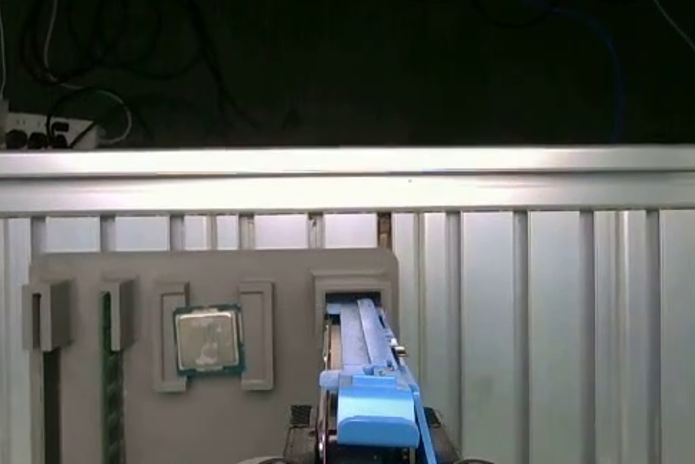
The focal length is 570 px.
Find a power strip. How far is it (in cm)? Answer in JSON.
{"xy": [34, 129], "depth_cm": 112.1}
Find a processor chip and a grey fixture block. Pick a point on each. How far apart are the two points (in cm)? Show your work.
Processor chip: pixel (207, 337), depth ~ 30.3 cm
Grey fixture block: pixel (140, 421), depth ~ 31.4 cm
Gap in the image plane ~ 6.4 cm
Depth gap = 31.4 - 30.3 = 1.1 cm
Distance = sqrt(gap in the image plane**2 + depth gap**2) = sqrt(6.4**2 + 1.1**2) = 6.5 cm
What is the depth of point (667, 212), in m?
0.331
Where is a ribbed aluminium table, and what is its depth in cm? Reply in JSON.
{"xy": [597, 329], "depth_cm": 33.0}
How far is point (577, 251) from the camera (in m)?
0.330
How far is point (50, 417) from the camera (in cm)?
30.5
